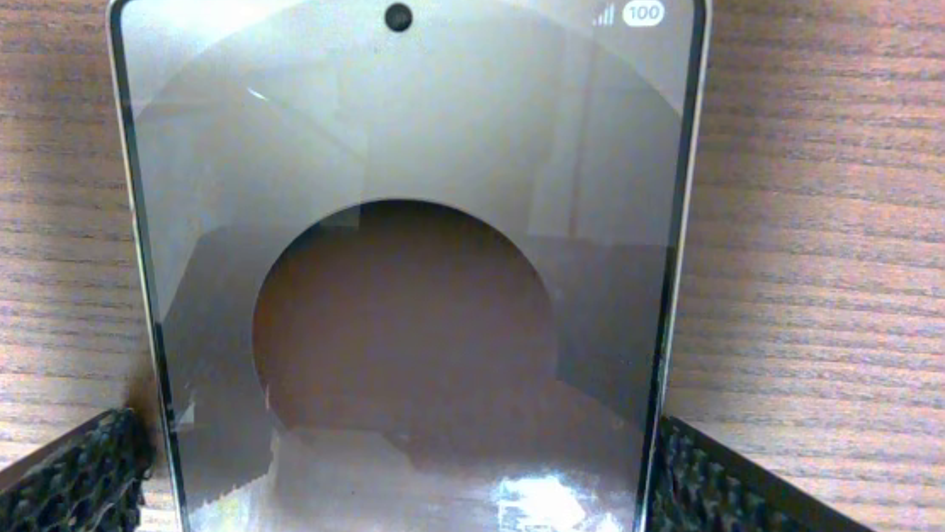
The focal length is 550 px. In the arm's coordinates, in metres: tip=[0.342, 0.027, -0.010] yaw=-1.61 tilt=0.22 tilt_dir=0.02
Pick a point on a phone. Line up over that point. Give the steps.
Phone: at (410, 135)
Where the gripper would land: (399, 447)
Offset right in the picture ≈ 0.001 m
Offset up in the picture ≈ 0.053 m
Picture right, in the arm's axes = (cos(yaw), sin(yaw)) = (cos(-1.61), sin(-1.61)) = (-0.039, -0.999)
Picture up, in the arm's axes = (-sin(yaw), cos(yaw)) = (0.999, -0.039)
Move = offset right × picture right + offset up × picture up = 0.001 × (-0.039, -0.999) + 0.053 × (0.999, -0.039) = (0.053, -0.003) m
Target = tip + move = (0.342, 0.027) + (0.053, -0.003) = (0.395, 0.024) m
Distance to move = √(0.053² + (-0.003)²) = 0.053 m
Already lined up (within 0.02 m)? 0.053 ≥ 0.02, so no
